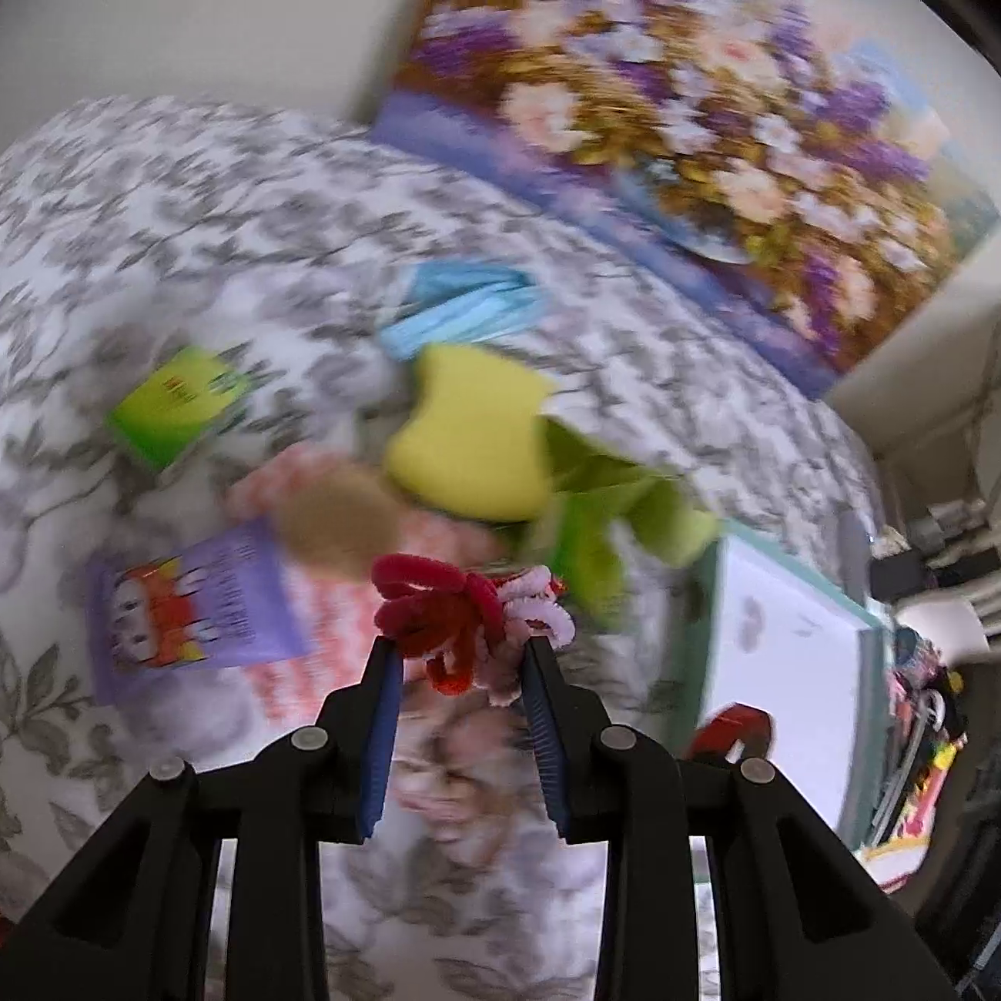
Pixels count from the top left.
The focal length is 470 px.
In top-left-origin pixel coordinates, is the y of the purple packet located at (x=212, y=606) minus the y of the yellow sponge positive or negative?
positive
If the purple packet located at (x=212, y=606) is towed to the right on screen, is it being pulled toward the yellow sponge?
yes
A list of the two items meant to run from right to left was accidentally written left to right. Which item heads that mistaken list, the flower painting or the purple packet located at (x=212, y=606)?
the purple packet
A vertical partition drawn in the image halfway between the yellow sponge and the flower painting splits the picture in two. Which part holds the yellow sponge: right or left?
left
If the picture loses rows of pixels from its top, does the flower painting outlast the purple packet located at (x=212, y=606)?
no
